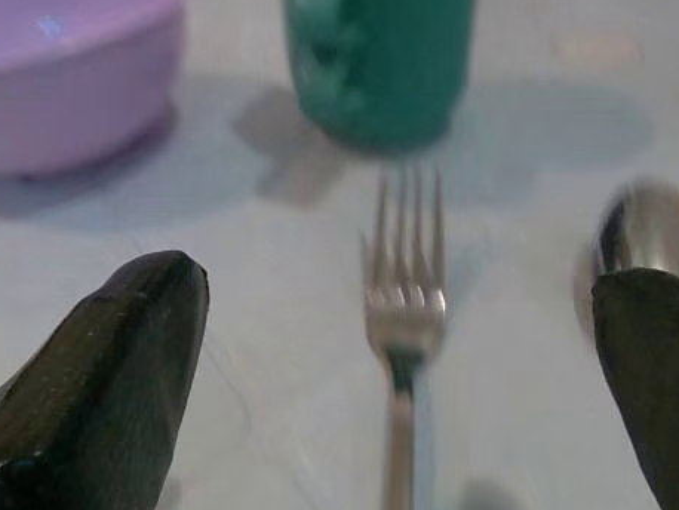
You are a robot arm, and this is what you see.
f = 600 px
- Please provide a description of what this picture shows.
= The picture shows a metal fork lying between two dark gripper fingers, with a green cup, a purple bowl and part of a shiny rounded metal utensil nearby on a pale surface.
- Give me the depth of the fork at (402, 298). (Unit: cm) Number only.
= 18.7
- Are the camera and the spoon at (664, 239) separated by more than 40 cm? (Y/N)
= N.
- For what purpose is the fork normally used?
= Eating food
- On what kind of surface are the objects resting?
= A flat, whitish surface
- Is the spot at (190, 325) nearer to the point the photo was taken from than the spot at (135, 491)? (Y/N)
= N.
